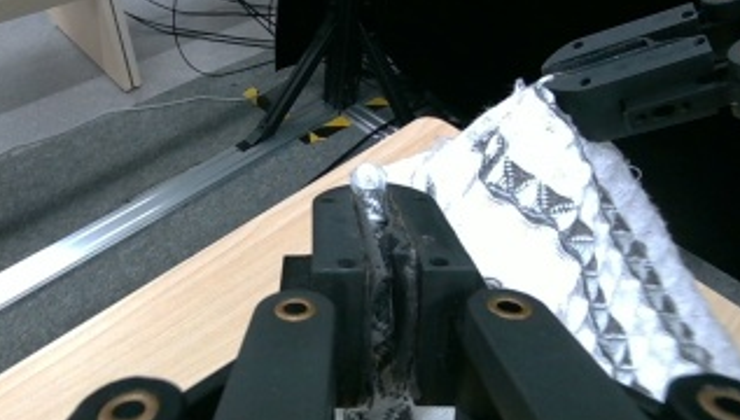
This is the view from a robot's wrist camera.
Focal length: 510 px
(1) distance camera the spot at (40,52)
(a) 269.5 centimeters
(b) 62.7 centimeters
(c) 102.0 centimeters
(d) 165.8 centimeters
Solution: d
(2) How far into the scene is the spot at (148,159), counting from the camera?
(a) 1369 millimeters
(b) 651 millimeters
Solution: a
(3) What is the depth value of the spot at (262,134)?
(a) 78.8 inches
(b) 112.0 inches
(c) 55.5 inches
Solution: c
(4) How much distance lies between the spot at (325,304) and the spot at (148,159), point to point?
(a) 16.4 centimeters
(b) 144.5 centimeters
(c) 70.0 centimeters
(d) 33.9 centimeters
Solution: b
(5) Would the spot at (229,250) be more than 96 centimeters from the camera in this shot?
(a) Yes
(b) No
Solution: b
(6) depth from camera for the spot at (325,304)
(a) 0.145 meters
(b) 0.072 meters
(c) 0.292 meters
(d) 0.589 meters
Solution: b
